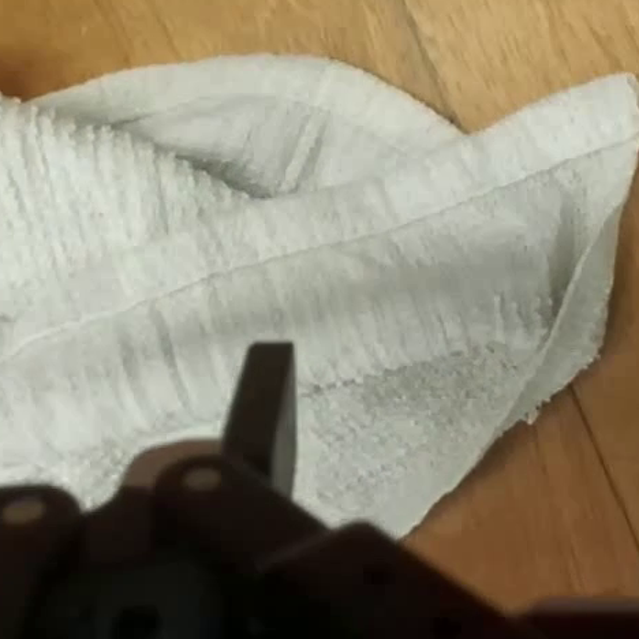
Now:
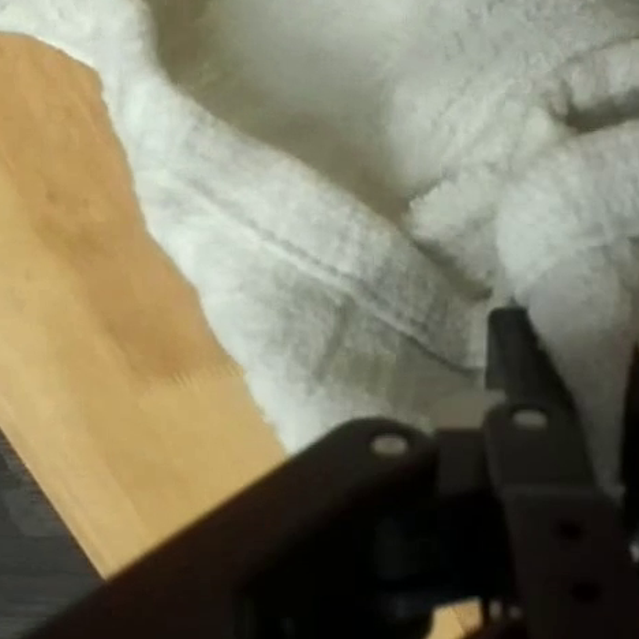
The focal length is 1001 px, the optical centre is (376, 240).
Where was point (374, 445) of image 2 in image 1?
on the gripper
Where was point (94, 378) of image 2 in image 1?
out of view
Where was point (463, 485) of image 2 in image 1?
on the gripper
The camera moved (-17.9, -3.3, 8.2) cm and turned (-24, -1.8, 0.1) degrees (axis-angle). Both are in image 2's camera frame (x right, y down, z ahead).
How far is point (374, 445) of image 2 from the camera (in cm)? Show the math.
Same point in image 1: it moves with the camera, so can't triangulate
Depth ≈ 11.9 cm
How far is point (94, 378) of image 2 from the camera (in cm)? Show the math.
Same point in image 1: out of view, so can't triangulate
Depth ≈ 35.1 cm
